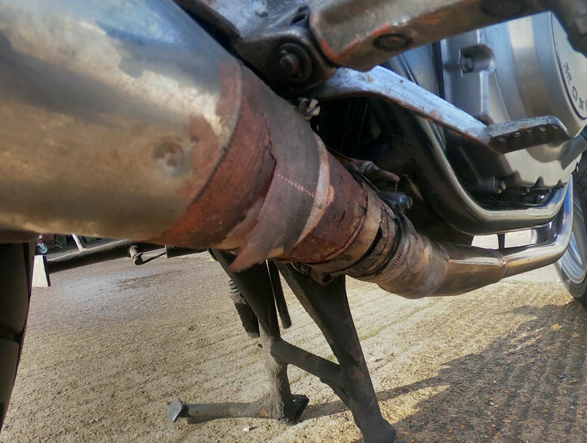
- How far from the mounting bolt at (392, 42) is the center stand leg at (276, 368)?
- 390 mm or so.
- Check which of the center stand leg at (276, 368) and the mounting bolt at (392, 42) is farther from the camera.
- That's the center stand leg.
